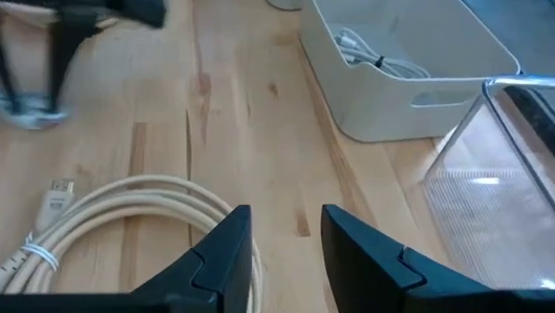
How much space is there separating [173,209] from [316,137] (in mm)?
144

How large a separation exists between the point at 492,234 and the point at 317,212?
147 millimetres

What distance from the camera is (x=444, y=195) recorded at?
29.6cm

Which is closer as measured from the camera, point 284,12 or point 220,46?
point 220,46

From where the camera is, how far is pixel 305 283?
0.23m

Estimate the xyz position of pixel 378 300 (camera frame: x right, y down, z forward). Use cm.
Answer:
(2.2, 3.1, 7.4)

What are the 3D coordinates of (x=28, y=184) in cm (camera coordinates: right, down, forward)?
(-17.6, 2.0, 23.1)

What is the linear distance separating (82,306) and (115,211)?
201 mm

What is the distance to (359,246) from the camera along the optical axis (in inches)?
3.23

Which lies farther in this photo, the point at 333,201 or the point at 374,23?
the point at 374,23

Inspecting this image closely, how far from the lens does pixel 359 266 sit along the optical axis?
83 mm

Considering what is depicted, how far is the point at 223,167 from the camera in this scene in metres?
0.27

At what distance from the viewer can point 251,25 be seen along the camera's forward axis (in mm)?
392

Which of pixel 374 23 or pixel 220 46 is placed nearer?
pixel 220 46

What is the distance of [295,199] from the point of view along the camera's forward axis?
0.27m

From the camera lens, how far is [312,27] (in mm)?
348

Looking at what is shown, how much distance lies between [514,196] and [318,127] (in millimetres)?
185

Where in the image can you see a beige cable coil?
(127, 205)
